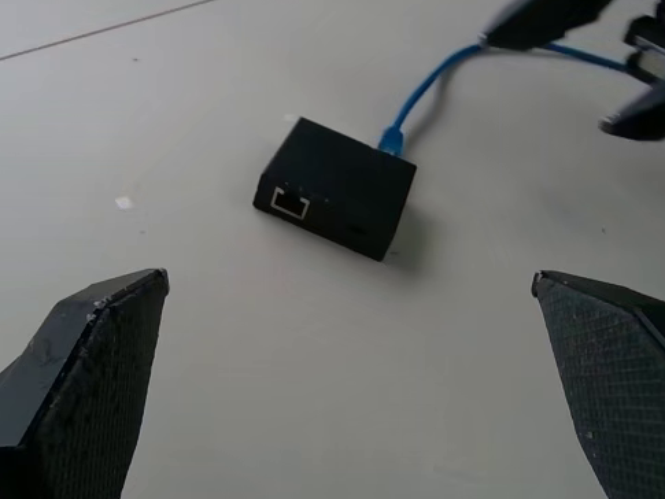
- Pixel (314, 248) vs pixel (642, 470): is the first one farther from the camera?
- Yes.
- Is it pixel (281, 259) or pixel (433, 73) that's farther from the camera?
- Pixel (433, 73).
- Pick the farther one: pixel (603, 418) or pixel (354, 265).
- Pixel (354, 265).
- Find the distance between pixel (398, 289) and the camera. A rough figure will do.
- 22 centimeters.
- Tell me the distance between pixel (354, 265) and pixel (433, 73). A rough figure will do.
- 16 centimeters.
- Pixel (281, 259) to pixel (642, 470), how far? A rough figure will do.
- 15 centimeters.
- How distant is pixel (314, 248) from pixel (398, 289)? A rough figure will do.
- 4 centimeters.
